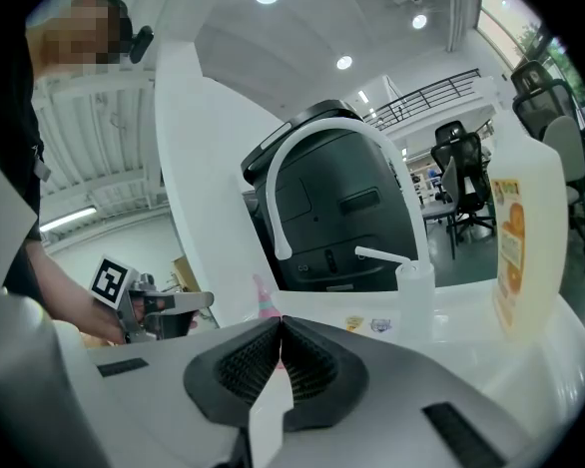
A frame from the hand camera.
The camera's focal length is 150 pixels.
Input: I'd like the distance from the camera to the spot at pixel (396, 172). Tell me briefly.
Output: That's 0.162 m.
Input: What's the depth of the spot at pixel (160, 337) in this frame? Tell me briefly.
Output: 0.157 m or so.
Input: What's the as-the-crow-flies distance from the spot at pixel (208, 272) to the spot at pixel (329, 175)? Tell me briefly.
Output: Close to 0.487 m.
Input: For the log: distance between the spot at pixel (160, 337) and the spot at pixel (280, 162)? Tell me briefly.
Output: About 0.340 m, straight-line.
